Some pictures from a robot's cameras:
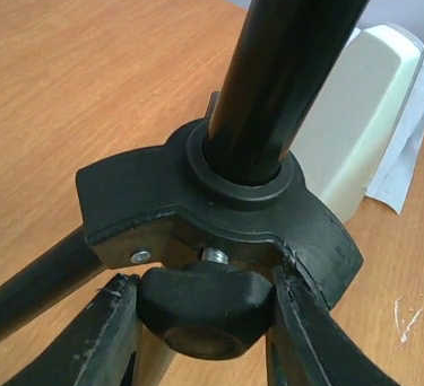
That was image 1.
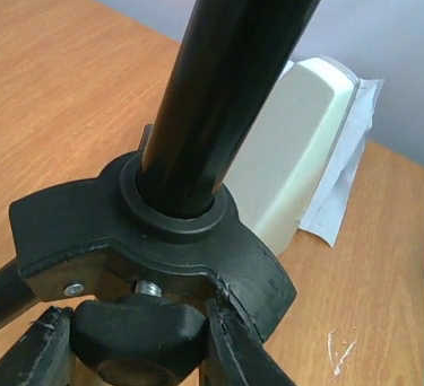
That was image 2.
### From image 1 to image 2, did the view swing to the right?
yes

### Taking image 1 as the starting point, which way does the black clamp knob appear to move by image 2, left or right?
left

